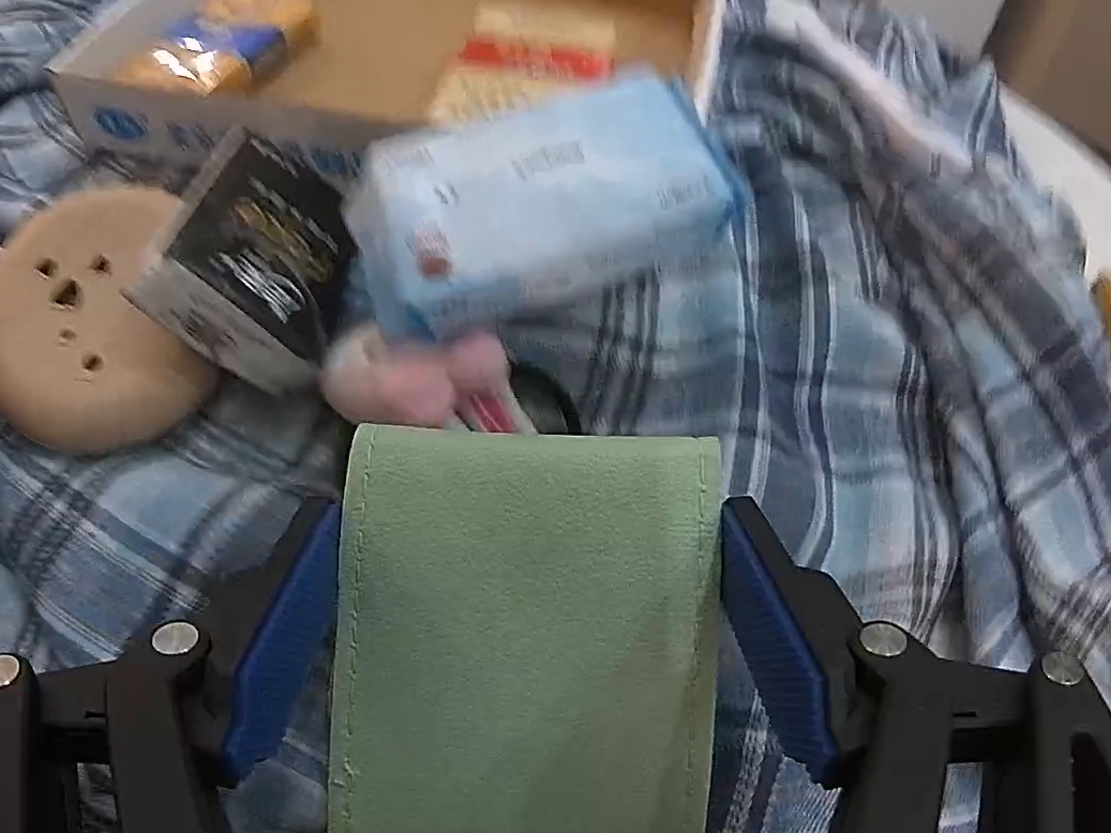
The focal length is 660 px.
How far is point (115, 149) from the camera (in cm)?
21.6
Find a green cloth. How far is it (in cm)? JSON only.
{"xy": [526, 591], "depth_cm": 10.6}
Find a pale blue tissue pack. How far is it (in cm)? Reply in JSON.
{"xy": [496, 218], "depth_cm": 13.1}
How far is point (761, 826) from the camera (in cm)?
9.4
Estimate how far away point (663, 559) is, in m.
0.108
